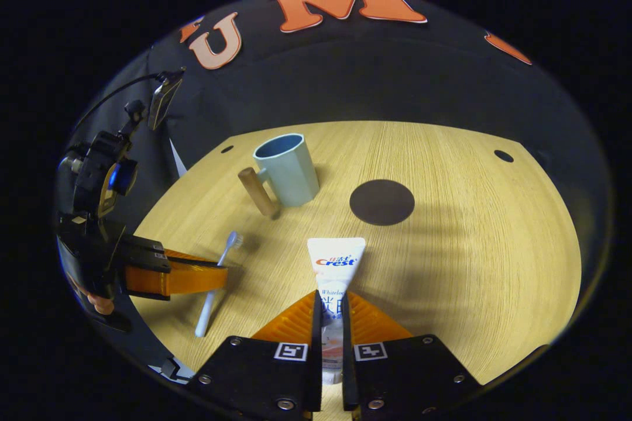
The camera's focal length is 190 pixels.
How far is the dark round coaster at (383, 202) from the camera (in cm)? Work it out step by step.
Real span ≈ 9.6 cm
Edge pixels: (349, 202), (414, 202)
Apparent span = 414 − 349 = 65 px
Depth = focal length × real span / apparent span = 190 × 9.6 / 65 = 28.1 cm
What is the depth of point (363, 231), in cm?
23.7
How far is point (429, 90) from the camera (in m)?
0.341
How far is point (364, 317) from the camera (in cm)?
10.2
